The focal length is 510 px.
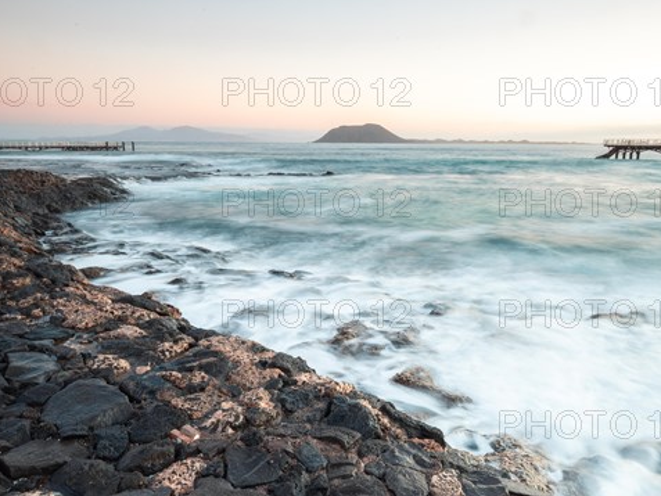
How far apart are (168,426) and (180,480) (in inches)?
19.4

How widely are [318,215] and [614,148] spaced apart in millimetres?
66840

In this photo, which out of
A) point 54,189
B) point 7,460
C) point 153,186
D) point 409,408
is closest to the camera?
point 7,460

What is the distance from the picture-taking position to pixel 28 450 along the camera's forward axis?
2.82 metres

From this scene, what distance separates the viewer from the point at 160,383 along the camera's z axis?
3.64m

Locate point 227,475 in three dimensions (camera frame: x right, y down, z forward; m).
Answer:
(-0.54, 1.22, 2.75)

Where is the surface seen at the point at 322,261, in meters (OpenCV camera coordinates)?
(-0.18, 0.30, 11.81)

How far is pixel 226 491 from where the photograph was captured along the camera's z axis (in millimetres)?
2638

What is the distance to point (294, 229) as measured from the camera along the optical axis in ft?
52.2

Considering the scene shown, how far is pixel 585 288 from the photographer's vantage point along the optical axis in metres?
9.71

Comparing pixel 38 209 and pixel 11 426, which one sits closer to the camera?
pixel 11 426

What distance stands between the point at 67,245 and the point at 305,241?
572cm

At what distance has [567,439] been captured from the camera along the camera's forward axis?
4466 millimetres

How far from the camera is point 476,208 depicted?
22020 mm

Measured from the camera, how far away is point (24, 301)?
16.8 feet

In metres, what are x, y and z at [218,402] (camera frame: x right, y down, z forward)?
(-0.75, 1.04, 3.48)

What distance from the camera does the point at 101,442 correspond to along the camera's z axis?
2.91 meters

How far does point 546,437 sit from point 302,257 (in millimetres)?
8330

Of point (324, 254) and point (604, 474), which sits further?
point (324, 254)

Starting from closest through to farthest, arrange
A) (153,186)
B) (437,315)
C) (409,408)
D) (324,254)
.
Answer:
(409,408), (437,315), (324,254), (153,186)

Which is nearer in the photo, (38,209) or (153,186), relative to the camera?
(38,209)

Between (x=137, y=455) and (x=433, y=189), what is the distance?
30071 millimetres

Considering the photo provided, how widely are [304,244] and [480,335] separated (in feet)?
24.4
